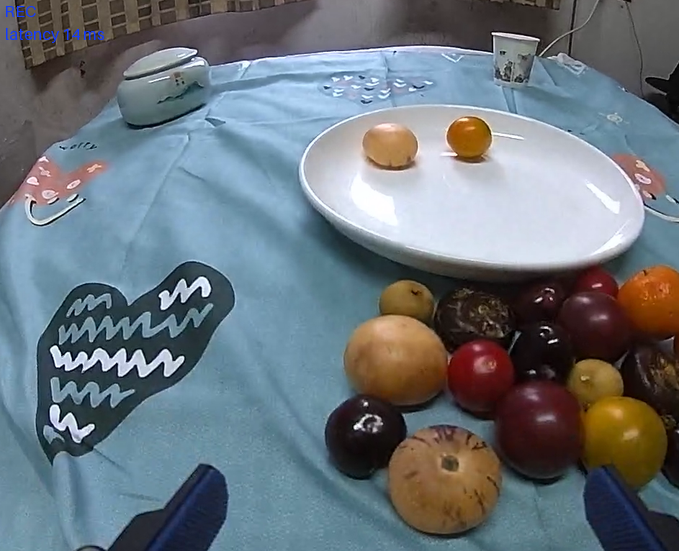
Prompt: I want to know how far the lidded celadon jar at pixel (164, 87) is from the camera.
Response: It's about 51.3 centimeters away.

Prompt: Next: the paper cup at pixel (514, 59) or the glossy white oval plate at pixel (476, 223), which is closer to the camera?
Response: The glossy white oval plate, I think.

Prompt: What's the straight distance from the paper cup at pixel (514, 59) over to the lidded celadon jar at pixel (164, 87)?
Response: About 48.5 centimeters apart.

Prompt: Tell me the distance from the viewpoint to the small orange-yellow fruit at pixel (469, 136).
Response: Around 36.0 centimeters.

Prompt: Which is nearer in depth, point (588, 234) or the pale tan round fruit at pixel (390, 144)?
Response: That would be point (588, 234).

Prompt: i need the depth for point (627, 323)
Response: Its depth is about 18.4 centimeters.

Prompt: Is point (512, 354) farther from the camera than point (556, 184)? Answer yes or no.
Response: no

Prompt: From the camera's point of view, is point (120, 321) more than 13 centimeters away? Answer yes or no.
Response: yes

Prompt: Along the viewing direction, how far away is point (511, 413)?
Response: About 15.4 centimeters.

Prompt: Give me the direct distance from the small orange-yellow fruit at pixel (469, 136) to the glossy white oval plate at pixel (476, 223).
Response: Around 10.7 centimeters, point to point.

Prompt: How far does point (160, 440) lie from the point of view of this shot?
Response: Maybe 18.7 centimeters.

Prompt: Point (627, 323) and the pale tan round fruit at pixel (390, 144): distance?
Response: It's about 23.1 centimeters.

